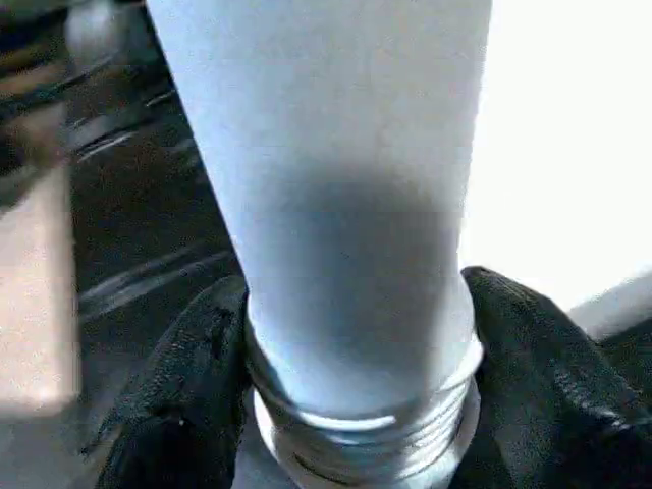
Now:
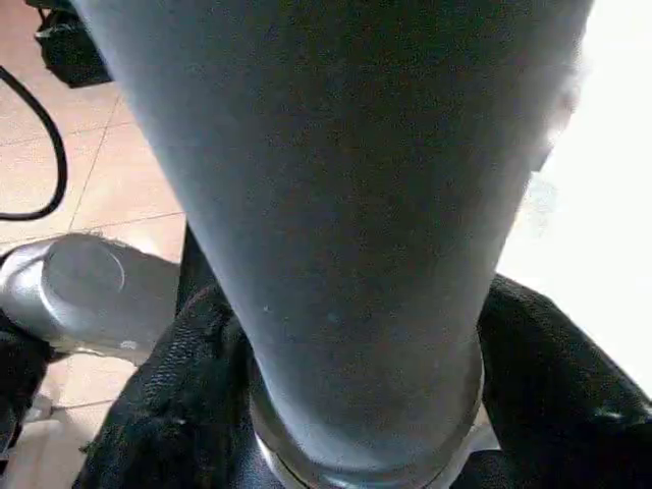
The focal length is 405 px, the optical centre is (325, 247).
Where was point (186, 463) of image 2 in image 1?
on the gripper
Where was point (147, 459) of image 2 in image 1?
on the gripper
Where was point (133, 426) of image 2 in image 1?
on the gripper
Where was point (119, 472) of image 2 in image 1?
on the gripper
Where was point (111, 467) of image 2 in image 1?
on the gripper
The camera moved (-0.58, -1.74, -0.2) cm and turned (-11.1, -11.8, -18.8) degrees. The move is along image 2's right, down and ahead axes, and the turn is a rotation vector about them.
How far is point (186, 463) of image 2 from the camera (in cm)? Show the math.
Same point in image 1: it moves with the camera, so can't triangulate
Depth by eye ≈ 5.8 cm
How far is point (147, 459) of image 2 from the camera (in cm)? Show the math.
Same point in image 1: it moves with the camera, so can't triangulate
Depth by eye ≈ 5.4 cm
